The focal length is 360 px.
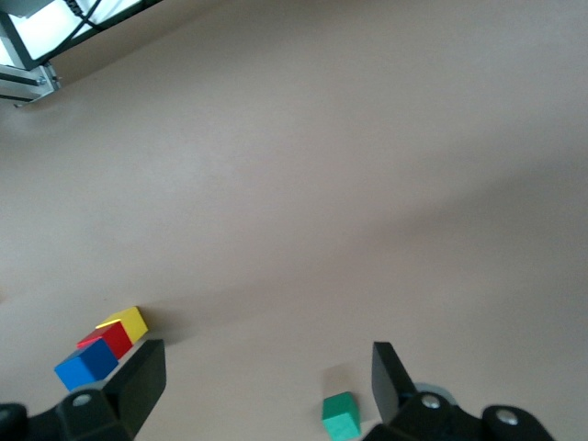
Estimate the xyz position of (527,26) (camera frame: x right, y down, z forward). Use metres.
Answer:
(0.302, -0.256, 0.460)

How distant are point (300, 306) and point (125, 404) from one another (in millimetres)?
481

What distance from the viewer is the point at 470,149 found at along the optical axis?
501 mm

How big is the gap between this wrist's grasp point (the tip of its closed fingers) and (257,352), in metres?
0.483

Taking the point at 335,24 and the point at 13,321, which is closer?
the point at 335,24

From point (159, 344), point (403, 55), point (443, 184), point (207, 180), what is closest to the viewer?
point (159, 344)

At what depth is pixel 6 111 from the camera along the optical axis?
1.869 feet

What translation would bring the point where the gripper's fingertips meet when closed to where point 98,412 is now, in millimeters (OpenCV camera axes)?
(-46, -4, -62)

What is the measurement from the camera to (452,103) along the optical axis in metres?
0.491

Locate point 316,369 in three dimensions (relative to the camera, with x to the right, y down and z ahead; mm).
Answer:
(35, 254, 609)

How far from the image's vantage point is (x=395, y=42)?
48.3 centimetres

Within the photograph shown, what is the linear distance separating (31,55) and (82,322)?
1.463 ft

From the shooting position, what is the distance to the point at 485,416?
9.8 centimetres

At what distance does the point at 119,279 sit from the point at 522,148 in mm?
665

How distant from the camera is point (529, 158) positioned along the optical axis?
0.495 m

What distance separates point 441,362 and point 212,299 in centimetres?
39.3

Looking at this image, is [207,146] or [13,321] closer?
[207,146]

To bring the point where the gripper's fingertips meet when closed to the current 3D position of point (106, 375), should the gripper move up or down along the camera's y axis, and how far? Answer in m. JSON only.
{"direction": "down", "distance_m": 0.159}

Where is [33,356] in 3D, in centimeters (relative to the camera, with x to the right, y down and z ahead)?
(-50.2, 25.8, 67.2)

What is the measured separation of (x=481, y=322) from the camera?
0.556 metres

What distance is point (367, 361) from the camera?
0.594 metres

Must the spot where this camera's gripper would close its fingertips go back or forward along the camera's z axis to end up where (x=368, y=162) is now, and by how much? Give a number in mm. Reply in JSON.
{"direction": "forward", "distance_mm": 358}

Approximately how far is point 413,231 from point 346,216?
10.4 cm

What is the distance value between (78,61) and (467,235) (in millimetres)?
646

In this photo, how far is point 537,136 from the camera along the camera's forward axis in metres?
0.488

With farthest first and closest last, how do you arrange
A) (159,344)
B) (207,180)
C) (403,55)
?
(207,180) > (403,55) > (159,344)

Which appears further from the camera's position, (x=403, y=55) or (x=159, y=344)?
(x=403, y=55)
